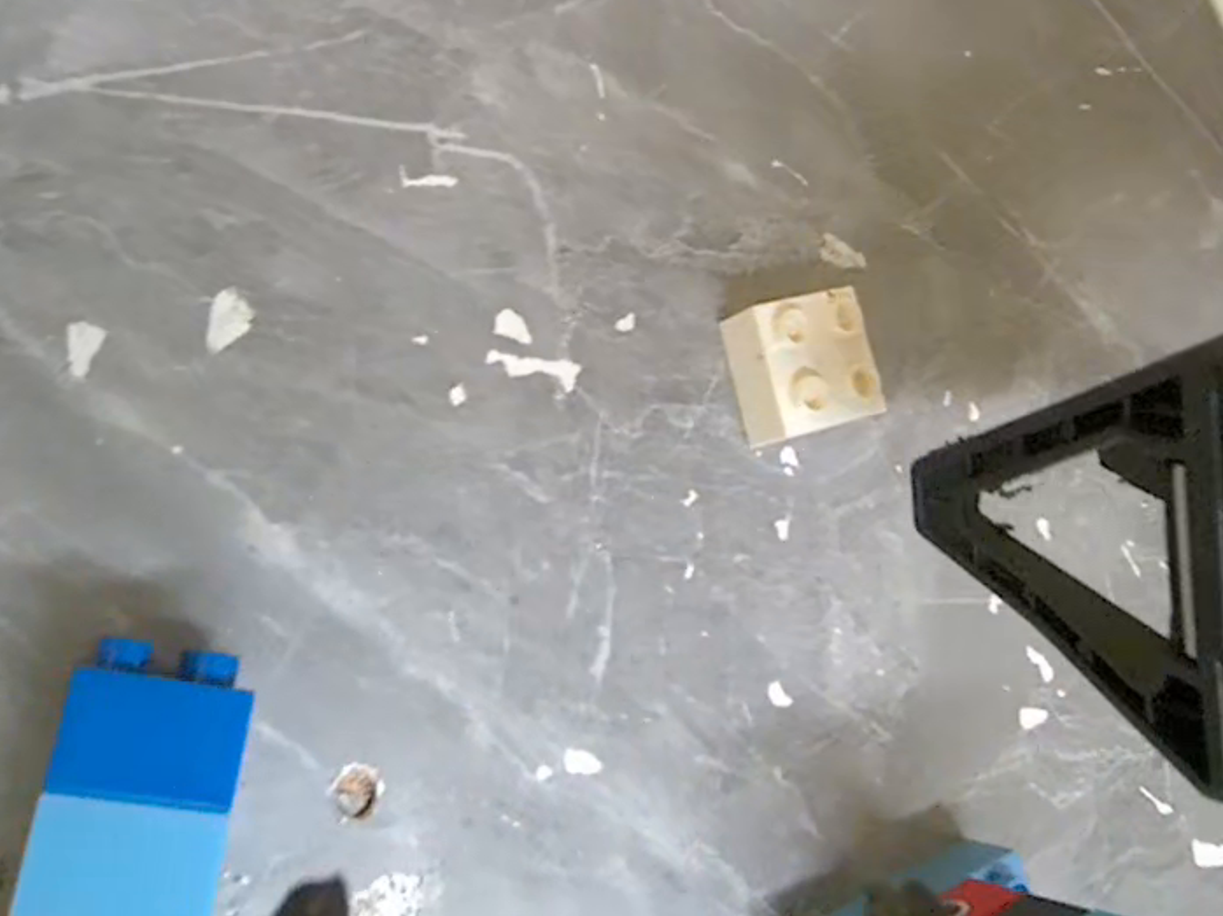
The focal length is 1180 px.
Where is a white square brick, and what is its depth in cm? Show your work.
Position in the image: (806, 363)
Opposite edges: (731, 383), (872, 345)
Size in pixels = √((872 − 731)² + (383 − 345)²) = 146 px
Actual size ≈ 3.7 cm
Depth = focal length × actual size ÷ size in pixels = 1180 × 3.7 ÷ 146 = 29.9 cm
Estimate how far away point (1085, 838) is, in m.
0.314
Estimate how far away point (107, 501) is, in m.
0.236
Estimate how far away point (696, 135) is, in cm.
31.8
